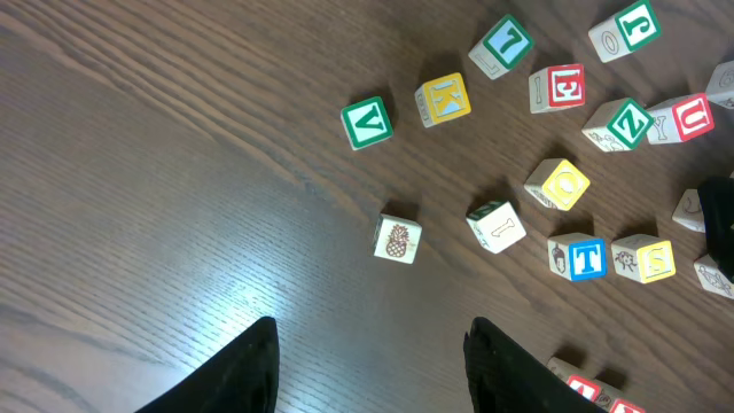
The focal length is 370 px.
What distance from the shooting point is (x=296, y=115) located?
0.963 feet

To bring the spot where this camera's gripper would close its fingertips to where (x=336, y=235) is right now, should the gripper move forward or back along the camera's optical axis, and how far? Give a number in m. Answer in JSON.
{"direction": "forward", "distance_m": 0.210}

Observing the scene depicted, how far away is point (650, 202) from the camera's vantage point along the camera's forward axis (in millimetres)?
325

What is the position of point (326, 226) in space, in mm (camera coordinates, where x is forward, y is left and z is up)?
(304, 35, -16)

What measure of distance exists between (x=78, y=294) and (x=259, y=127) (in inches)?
7.73

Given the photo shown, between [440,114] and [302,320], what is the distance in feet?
0.653

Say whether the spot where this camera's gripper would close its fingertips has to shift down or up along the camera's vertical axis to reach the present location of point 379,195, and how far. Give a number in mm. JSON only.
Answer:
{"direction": "up", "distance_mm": 43}

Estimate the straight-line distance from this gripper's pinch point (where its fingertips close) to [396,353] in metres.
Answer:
0.244

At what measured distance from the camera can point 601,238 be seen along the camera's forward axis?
1.064 feet

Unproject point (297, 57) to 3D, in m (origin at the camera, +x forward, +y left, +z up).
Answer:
(0.289, 0.056, 0.116)

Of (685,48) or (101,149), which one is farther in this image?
(685,48)

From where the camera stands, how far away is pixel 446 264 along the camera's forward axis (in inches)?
12.42

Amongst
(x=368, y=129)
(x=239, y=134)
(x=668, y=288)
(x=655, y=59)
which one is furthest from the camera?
(x=668, y=288)

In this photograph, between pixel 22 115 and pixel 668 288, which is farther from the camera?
pixel 668 288

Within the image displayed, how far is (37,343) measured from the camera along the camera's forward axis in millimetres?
295

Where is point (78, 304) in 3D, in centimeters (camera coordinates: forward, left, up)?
(29.5, 23.3, -7.8)

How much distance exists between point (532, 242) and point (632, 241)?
3.25 inches

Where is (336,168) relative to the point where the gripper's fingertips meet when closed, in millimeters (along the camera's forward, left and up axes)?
(205, 25, 65)

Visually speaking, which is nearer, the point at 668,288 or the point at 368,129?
the point at 368,129

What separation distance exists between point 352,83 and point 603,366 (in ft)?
1.103

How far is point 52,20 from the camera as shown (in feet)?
0.895

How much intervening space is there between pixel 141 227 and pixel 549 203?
327mm

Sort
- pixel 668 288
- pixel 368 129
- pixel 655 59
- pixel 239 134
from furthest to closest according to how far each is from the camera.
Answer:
pixel 668 288 > pixel 655 59 > pixel 239 134 > pixel 368 129

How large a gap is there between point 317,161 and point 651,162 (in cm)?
28.9

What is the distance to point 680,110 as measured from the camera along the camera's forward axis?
0.287 m

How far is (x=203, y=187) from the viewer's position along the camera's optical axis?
29.3 cm

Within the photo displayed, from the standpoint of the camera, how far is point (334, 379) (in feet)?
1.044
